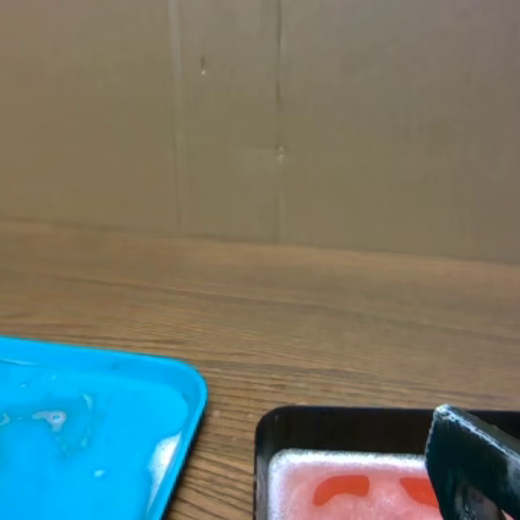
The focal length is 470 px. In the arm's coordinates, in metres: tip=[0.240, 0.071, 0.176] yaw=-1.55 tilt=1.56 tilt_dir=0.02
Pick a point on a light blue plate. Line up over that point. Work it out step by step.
Light blue plate: at (87, 412)
Spot straight below the gripper: below the picture
Gap right in the picture ≈ -0.103 m
Gap up in the picture ≈ 0.209 m
Picture right, in the arm's axes = (cos(yaw), sin(yaw)) = (cos(-1.55), sin(-1.55)) = (0.021, -1.000)
Picture up, in the arm's axes = (-sin(yaw), cos(yaw)) = (1.000, 0.021)
Move = gap right · picture right + gap up · picture up = -0.103 · (0.021, -1.000) + 0.209 · (1.000, 0.021) = (0.207, 0.107) m
Target = tip + move = (0.240, 0.071) + (0.207, 0.107) = (0.447, 0.178) m
Distance to move = √(0.207² + 0.107²) = 0.233 m
Already lined up (within 0.02 m)? 0.233 ≥ 0.02, so no
